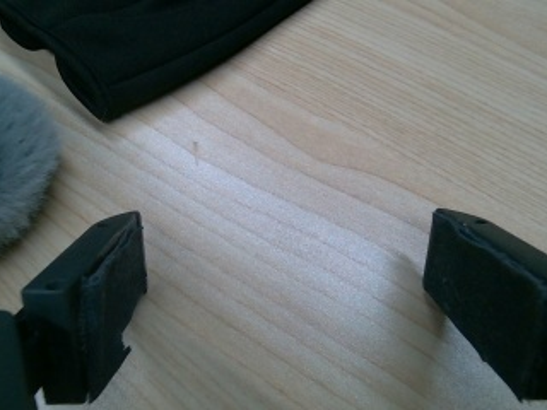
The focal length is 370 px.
If I drew a straight line from the spot at (286, 120) to the black glove at pixel (139, 43), how long would it be, in cm?
Answer: 6.0 cm.
Could you estimate how far the spot at (264, 115) is from the camera, in cm?
Answer: 13.4 cm.
Estimate how far from the lens the spot at (106, 345) is. I need it in cm.
Answer: 6.6 cm.
From this vantage point, how far off is the black glove at pixel (139, 43), in cm?
Answer: 13.1 cm.
Could you estimate how far the spot at (491, 269) is from the camera, in cm?
Answer: 7.0 cm.
